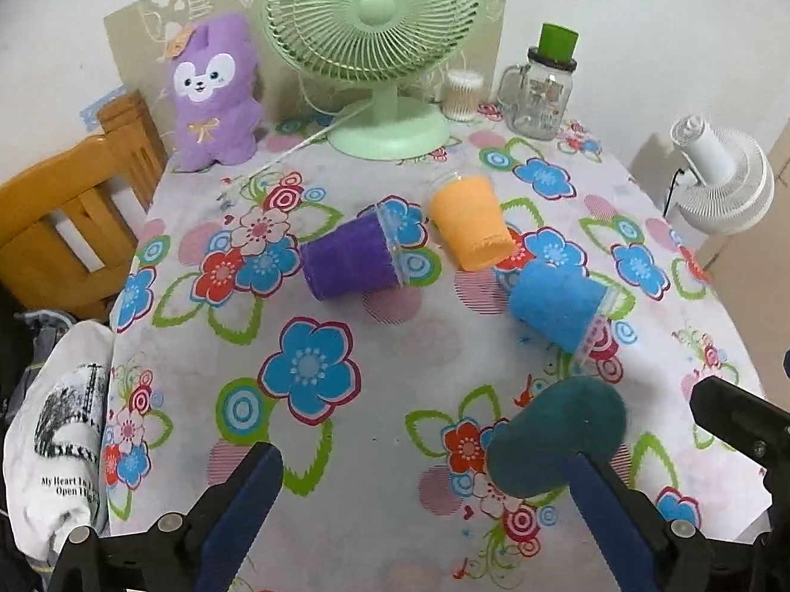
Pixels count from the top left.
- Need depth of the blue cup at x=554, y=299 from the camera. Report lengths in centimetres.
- 27.6 centimetres.
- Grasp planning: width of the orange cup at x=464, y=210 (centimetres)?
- It's about 6.2 centimetres across.
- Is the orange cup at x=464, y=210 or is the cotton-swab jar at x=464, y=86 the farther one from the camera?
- the cotton-swab jar
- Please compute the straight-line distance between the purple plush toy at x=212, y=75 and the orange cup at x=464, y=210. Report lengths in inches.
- They're about 14.9 inches apart.
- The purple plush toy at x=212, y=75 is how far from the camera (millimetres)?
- Roughly 317 millimetres from the viewpoint.
